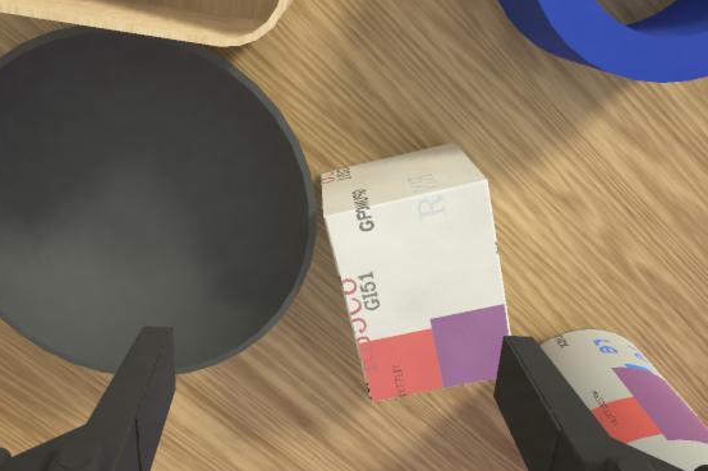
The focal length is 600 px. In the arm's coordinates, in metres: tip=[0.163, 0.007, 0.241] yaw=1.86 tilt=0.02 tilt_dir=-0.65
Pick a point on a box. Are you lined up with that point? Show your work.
Box: at (418, 269)
Going straight down, the gripper lands at: (323, 163)
Error right in the picture ≈ 0.036 m
Error up in the picture ≈ -0.024 m
Picture right, in the arm's axes = (cos(yaw), sin(yaw)) = (cos(1.86), sin(1.86)) = (-0.285, 0.958)
Picture up, in the arm's axes = (-sin(yaw), cos(yaw)) = (-0.958, -0.285)
Move = error right * picture right + error up * picture up = 0.036 * (-0.285, 0.958) + (-0.024) * (-0.958, -0.285) = (0.013, 0.041) m
Target = tip + move = (0.163, 0.007) + (0.013, 0.041) = (0.176, 0.048) m
Length of the move = sqrt(0.013^2 + 0.041^2) = 0.043 m
Lined up (within 0.02 m)? 0.043 >= 0.02, so no
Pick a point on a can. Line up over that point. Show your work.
Can: at (629, 396)
Going straight down, the gripper lands at: (323, 163)
Error right in the picture ≈ 0.127 m
Error up in the picture ≈ -0.077 m
Picture right, in the arm's axes = (cos(yaw), sin(yaw)) = (cos(1.86), sin(1.86)) = (-0.285, 0.958)
Picture up, in the arm's axes = (-sin(yaw), cos(yaw)) = (-0.958, -0.285)
Move = error right * picture right + error up * picture up = 0.127 * (-0.285, 0.958) + (-0.077) * (-0.958, -0.285) = (0.038, 0.144) m
Target = tip + move = (0.163, 0.007) + (0.038, 0.144) = (0.201, 0.151) m
Length of the move = sqrt(0.038^2 + 0.144^2) = 0.149 m
Already lined up (within 0.02 m)? 0.149 >= 0.02, so no
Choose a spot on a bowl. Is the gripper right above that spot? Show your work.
Bowl: at (127, 198)
Going straight down, the gripper lands at: (323, 163)
Error right in the picture ≈ -0.088 m
Error up in the picture ≈ -0.018 m
Picture right, in the arm's axes = (cos(yaw), sin(yaw)) = (cos(1.86), sin(1.86)) = (-0.285, 0.958)
Picture up, in the arm's axes = (-sin(yaw), cos(yaw)) = (-0.958, -0.285)
Move = error right * picture right + error up * picture up = -0.088 * (-0.285, 0.958) + (-0.018) * (-0.958, -0.285) = (0.042, -0.079) m
Target = tip + move = (0.163, 0.007) + (0.042, -0.079) = (0.205, -0.072) m
Length of the move = sqrt(0.042^2 + (-0.079)^2) = 0.089 m
Lined up (within 0.02 m)? 0.089 >= 0.02, so no
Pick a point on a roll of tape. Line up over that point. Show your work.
Roll of tape: at (566, 7)
Going straight down, the gripper lands at: (323, 163)
Error right in the picture ≈ 0.076 m
Error up in the picture ≈ 0.071 m
Picture right, in the arm's axes = (cos(yaw), sin(yaw)) = (cos(1.86), sin(1.86)) = (-0.285, 0.958)
Picture up, in the arm's axes = (-sin(yaw), cos(yaw)) = (-0.958, -0.285)
Move = error right * picture right + error up * picture up = 0.076 * (-0.285, 0.958) + 0.071 * (-0.958, -0.285) = (-0.090, 0.053) m
Target = tip + move = (0.163, 0.007) + (-0.090, 0.053) = (0.073, 0.060) m
Length of the move = sqrt((-0.090)^2 + 0.053^2) = 0.104 m
Already lined up (within 0.02 m)? 0.104 >= 0.02, so no
